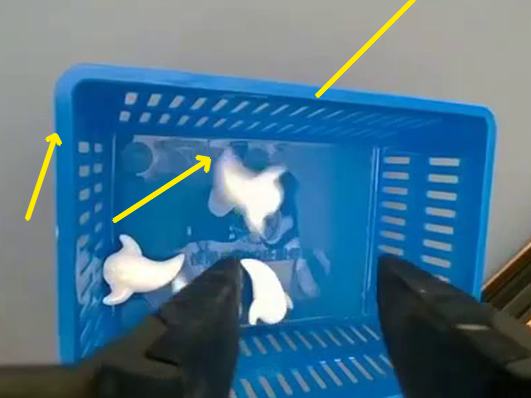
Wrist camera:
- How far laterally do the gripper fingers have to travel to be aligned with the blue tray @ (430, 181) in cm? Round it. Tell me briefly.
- Roughly 6 centimetres to the right.
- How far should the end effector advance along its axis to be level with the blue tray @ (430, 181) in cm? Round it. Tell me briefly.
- About 9 centimetres.
